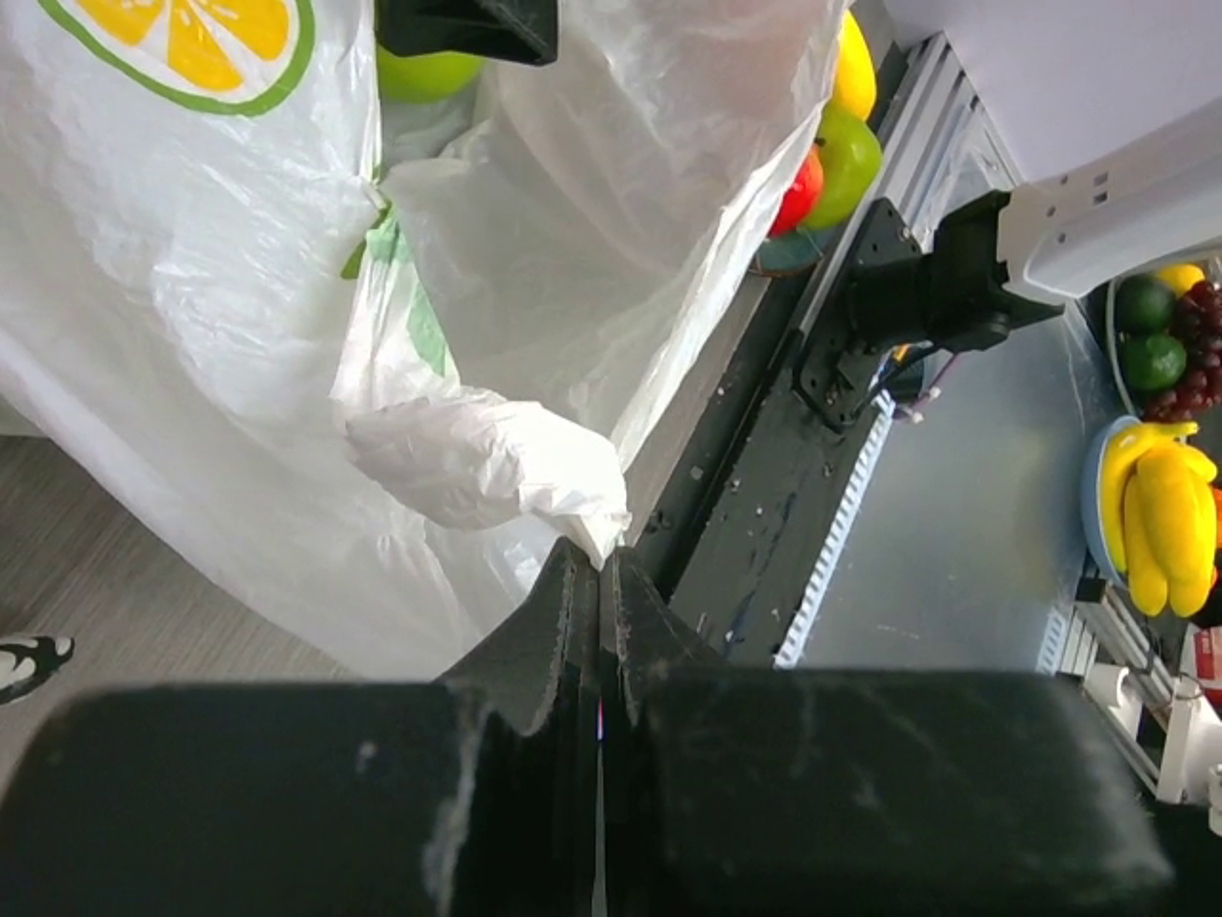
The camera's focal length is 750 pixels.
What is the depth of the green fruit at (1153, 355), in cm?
84.5
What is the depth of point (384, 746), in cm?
3.3
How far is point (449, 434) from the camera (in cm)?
13.8
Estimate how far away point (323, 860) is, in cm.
3.0
